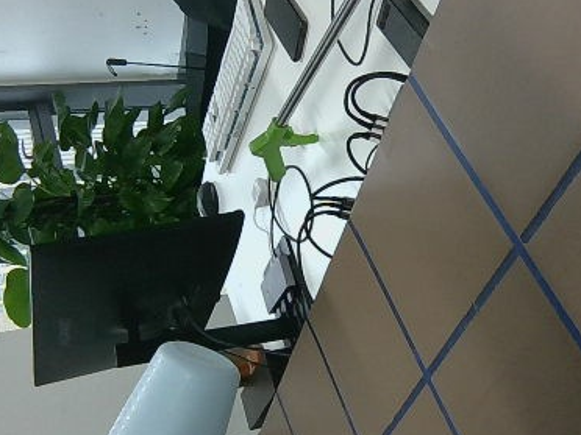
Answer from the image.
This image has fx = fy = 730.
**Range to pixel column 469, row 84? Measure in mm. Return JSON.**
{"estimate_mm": 678}

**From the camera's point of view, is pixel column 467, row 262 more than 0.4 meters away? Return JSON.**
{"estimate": true}

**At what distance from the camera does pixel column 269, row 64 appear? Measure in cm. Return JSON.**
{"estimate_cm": 133.8}

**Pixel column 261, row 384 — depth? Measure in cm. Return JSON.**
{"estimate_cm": 140.2}

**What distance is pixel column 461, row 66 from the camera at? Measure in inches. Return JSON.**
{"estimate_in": 27.0}

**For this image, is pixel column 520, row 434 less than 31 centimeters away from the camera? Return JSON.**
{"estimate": false}

